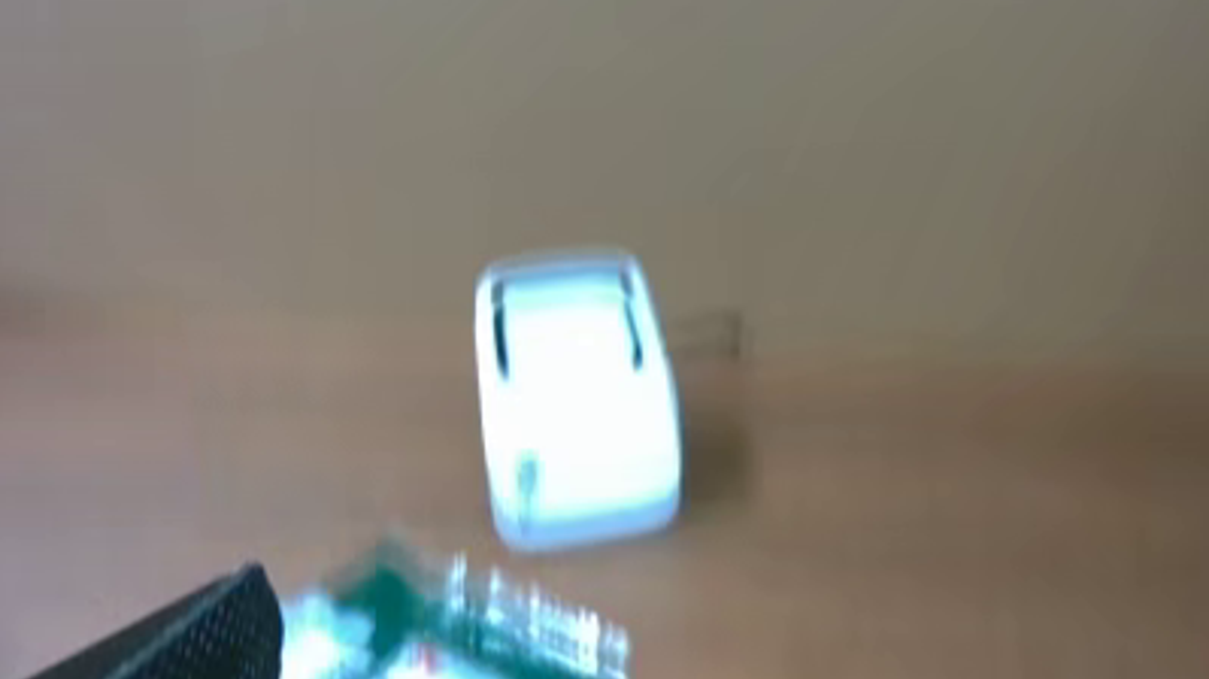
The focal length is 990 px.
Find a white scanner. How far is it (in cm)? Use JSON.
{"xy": [577, 386], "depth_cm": 45.9}
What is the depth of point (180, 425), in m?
0.55
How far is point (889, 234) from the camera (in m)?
0.62
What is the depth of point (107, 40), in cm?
64.8
